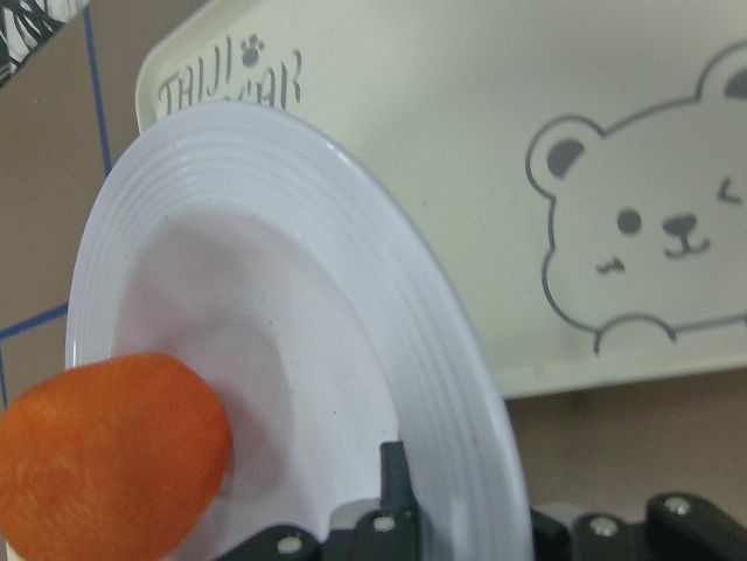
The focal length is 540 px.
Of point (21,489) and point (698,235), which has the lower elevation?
point (698,235)
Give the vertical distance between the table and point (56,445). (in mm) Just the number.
158
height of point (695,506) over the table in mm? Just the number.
119
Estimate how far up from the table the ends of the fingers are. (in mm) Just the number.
102
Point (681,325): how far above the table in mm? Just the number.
0
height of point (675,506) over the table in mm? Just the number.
121
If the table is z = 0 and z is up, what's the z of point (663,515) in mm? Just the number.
124
